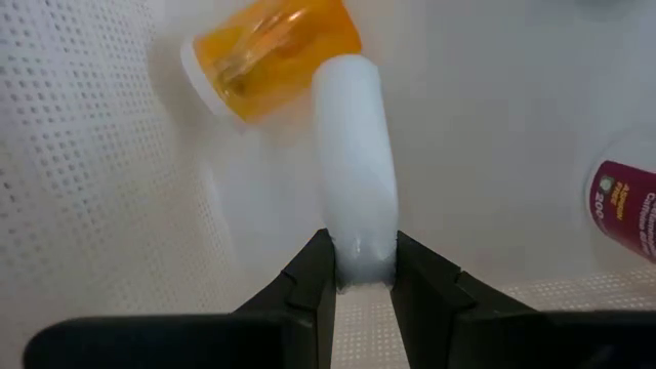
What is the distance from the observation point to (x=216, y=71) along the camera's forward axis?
152mm

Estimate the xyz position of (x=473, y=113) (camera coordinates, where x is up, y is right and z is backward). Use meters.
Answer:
(0.037, 0.071, -0.169)

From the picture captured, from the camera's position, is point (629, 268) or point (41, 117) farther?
point (629, 268)

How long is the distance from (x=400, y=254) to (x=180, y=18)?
6.27 inches

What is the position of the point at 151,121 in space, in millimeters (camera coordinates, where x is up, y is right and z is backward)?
(29, -82, -149)

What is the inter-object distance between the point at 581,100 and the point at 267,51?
15.5 centimetres

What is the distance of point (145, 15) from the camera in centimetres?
15.8

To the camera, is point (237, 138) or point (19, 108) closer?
point (19, 108)

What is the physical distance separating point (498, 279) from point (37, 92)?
0.738 ft

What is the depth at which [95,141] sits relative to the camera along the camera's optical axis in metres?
0.120

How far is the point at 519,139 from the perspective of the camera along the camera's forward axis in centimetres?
17.1

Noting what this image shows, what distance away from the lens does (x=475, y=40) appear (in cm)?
16.0

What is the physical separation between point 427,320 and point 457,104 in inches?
5.01

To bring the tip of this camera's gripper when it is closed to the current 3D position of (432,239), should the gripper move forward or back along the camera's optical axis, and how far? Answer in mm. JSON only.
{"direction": "forward", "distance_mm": 80}

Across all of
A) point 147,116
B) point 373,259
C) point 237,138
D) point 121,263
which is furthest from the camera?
point 237,138

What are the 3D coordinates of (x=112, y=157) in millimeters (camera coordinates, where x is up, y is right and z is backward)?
(11, -85, -126)

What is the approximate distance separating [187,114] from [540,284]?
0.719 ft

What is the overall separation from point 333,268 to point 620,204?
148 millimetres

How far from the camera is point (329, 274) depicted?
77mm

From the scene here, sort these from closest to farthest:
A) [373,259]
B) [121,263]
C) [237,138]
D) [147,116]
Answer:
[373,259], [121,263], [147,116], [237,138]

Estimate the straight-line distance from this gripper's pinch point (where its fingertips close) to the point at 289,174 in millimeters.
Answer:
86

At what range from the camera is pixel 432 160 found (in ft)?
0.581

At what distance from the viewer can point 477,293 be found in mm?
65

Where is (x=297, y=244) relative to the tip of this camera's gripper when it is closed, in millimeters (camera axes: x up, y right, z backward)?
(-16, -32, -86)

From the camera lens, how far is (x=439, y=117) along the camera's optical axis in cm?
17.0

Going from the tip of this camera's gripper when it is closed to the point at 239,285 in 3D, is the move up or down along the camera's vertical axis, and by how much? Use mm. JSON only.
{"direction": "down", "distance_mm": 42}
